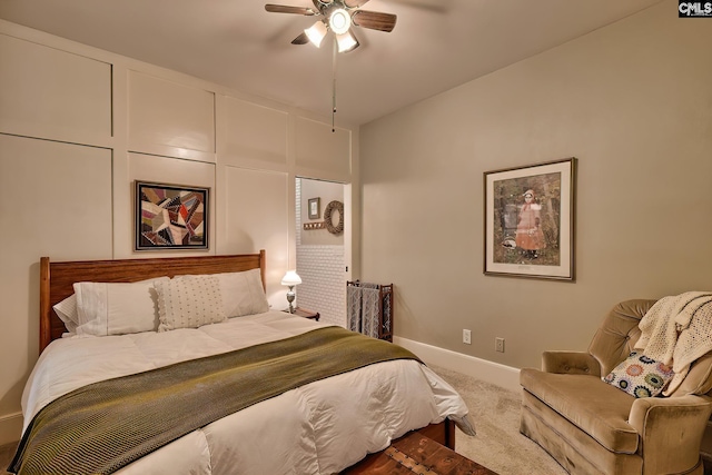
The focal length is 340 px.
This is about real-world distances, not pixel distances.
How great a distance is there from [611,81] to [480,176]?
1163 millimetres

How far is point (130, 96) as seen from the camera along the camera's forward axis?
9.46 ft

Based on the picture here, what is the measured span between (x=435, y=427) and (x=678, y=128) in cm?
240

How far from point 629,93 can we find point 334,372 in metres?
2.70

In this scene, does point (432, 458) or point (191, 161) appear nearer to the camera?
point (432, 458)

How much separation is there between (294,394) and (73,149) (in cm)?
258

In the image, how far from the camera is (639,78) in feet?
7.72

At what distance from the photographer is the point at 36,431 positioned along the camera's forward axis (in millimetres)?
1276

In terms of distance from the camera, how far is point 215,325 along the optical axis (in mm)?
2627

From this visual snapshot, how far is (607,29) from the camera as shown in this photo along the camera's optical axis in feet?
8.11

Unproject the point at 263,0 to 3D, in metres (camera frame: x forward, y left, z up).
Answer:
(2.21, 0.60, 1.52)

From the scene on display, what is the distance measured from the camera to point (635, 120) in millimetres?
2363

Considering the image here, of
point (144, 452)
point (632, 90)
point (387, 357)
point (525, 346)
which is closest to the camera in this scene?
point (144, 452)

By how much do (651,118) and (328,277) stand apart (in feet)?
13.0

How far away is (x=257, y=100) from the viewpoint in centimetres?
364

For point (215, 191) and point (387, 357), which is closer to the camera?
point (387, 357)

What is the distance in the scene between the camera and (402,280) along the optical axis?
13.2ft

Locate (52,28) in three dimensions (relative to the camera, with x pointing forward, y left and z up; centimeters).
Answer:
(247, 218, 150)

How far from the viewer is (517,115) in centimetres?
300

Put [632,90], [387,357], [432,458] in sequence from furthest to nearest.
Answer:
[632,90], [387,357], [432,458]

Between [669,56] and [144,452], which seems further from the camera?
[669,56]

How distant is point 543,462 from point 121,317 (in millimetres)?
2889

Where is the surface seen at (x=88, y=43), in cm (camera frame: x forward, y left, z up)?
(266, 207, 150)
